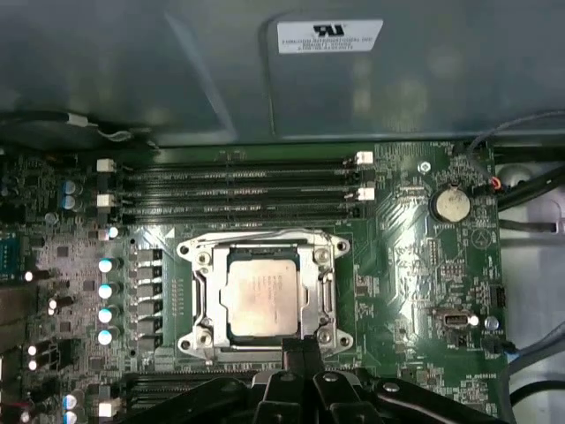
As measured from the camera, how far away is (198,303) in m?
0.20

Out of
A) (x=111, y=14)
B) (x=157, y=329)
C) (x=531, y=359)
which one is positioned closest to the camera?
(x=111, y=14)

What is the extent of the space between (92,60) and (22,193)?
0.14 metres

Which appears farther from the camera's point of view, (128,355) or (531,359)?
(128,355)

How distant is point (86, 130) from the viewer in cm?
18.5

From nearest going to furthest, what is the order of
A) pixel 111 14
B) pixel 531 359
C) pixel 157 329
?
pixel 111 14
pixel 531 359
pixel 157 329

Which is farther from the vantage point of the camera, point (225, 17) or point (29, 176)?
point (29, 176)

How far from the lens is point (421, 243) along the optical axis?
0.688 feet

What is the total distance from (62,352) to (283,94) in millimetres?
189

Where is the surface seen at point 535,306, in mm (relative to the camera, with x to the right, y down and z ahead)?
(162, 58, 221)

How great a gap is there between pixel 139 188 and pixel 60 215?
53mm

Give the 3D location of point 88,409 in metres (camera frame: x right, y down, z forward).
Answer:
(-0.113, 0.114, 0.204)

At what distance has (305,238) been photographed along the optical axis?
0.21 metres

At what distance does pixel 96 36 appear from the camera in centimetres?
10.5

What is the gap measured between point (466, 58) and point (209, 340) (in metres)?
0.18

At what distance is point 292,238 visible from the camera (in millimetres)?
207

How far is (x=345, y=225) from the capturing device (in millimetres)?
211

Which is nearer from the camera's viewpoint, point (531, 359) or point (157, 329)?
point (531, 359)

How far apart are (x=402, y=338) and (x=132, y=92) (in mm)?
192

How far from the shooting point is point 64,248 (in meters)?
0.21

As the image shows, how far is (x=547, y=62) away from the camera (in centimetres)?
12.5

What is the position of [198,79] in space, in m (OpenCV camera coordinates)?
(-0.031, -0.052, 0.133)

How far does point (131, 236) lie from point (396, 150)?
16.9 centimetres
